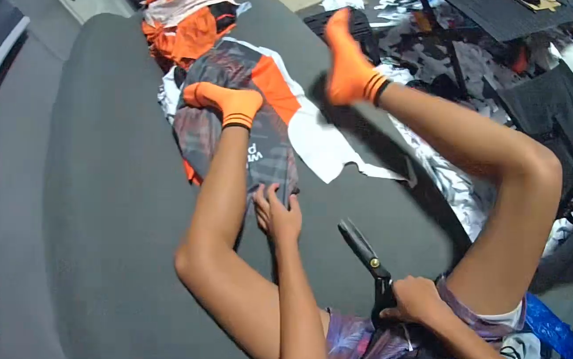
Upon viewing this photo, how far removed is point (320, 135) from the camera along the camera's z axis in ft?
2.011

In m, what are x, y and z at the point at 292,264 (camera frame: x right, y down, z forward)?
(0.009, 0.143, 0.442)

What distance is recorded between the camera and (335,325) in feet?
1.400

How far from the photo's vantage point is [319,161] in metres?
0.593

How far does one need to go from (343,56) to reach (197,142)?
1.385 feet

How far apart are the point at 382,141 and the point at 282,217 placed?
26.4 cm

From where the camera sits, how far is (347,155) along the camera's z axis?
577 millimetres

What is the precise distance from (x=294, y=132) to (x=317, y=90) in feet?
0.405

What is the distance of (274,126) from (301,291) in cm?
40.2

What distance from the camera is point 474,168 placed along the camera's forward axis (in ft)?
1.247

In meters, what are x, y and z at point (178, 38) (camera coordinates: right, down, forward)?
(-0.378, -0.478, 0.779)

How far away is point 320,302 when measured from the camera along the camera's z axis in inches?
18.80

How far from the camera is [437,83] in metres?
0.968

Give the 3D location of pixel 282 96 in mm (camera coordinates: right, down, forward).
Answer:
(-15, -213, 678)

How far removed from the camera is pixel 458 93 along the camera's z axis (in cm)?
94.0

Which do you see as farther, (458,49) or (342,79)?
(458,49)

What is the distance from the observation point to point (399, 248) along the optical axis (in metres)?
0.485

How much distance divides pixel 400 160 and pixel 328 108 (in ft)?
0.671

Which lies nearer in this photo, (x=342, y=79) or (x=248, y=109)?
(x=342, y=79)

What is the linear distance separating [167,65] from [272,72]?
1.416ft
